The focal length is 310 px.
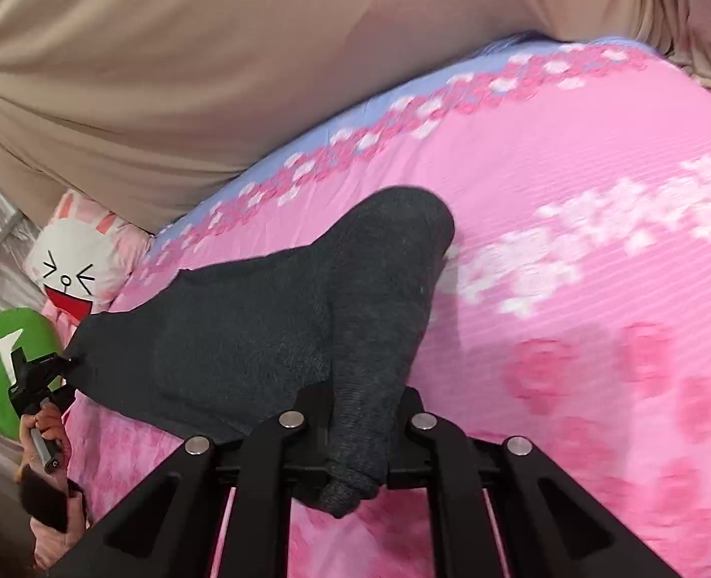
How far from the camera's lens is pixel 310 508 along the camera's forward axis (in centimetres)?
13.4

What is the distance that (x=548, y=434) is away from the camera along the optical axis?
10.6 cm

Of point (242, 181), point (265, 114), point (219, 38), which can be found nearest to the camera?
point (219, 38)

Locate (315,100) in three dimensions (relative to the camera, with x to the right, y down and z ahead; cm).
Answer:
(-6.4, -29.7, 42.3)

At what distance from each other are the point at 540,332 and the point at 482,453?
0.293 feet

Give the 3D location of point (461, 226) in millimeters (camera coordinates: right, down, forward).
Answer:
(73, -43, 202)

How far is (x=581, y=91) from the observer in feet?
0.71

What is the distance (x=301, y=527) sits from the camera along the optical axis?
130mm

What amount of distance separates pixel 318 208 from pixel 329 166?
0.09 m

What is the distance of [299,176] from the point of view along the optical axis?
403 millimetres

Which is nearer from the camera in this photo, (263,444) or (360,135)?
(263,444)

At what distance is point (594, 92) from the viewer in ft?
0.67

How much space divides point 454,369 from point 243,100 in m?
0.47

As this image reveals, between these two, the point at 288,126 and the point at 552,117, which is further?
the point at 288,126

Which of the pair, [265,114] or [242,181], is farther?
[242,181]

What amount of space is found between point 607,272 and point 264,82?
1.548ft

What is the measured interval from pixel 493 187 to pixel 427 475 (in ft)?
0.68

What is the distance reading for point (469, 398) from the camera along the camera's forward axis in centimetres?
13.6

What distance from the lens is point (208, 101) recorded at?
38.4 cm

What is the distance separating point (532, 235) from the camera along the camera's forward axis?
0.547ft

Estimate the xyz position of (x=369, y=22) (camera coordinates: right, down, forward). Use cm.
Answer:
(1.7, -35.5, 30.1)

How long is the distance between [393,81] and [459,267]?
1.275 ft

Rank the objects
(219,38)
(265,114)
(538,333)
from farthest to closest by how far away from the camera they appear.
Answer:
(265,114)
(219,38)
(538,333)
